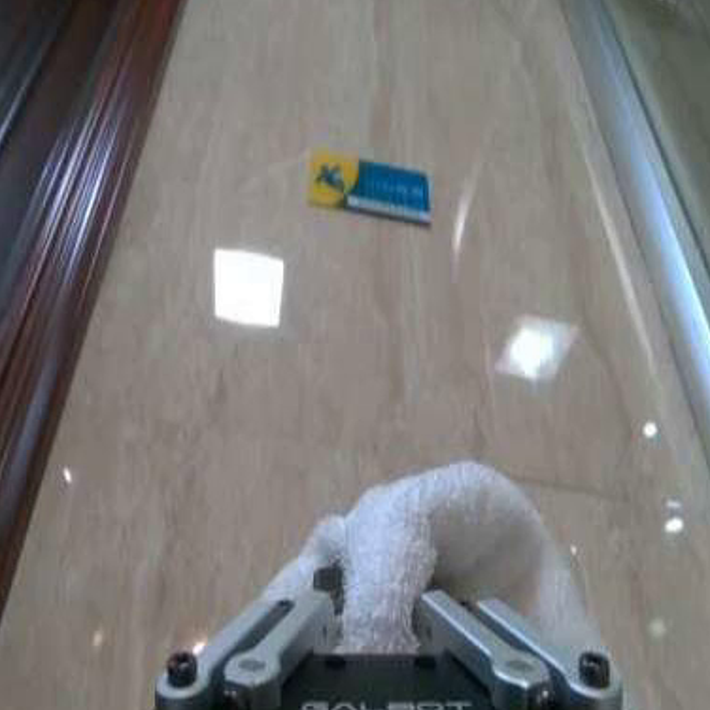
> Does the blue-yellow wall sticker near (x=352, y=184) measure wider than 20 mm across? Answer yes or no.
yes
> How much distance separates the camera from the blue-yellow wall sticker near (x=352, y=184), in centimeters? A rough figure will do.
The z-distance from the camera to the blue-yellow wall sticker near (x=352, y=184) is 61 cm.
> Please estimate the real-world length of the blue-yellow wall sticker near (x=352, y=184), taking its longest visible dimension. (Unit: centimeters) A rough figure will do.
The estimated length of the blue-yellow wall sticker near (x=352, y=184) is 12 cm.
